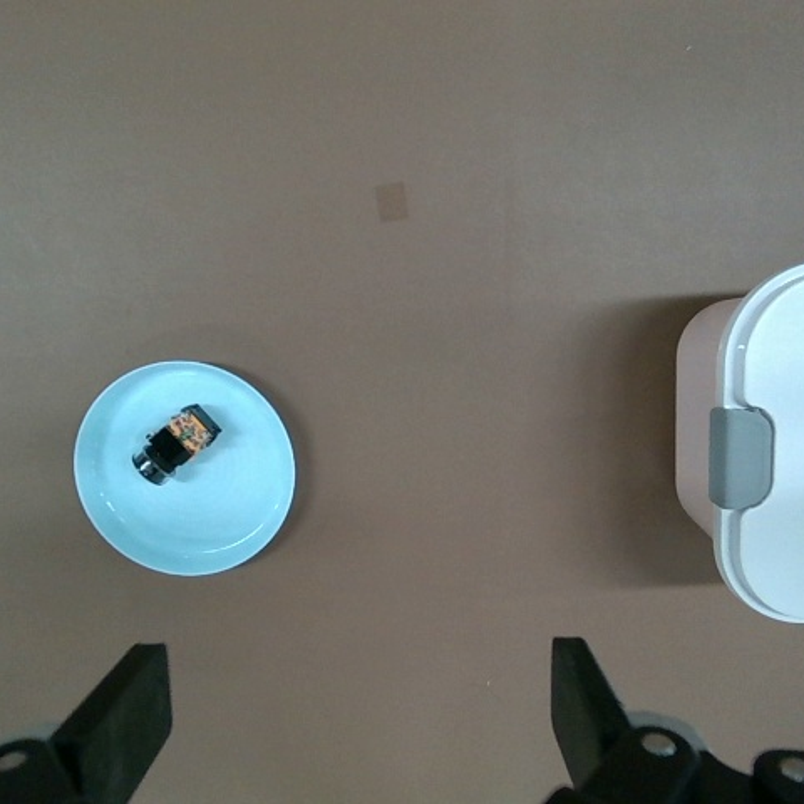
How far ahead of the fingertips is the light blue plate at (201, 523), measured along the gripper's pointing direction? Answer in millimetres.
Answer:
approximately 395 millimetres
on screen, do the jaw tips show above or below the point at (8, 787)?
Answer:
above
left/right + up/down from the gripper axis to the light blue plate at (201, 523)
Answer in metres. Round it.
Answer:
left by 0.17 metres and down by 0.07 metres
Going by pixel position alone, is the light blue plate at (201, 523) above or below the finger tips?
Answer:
above
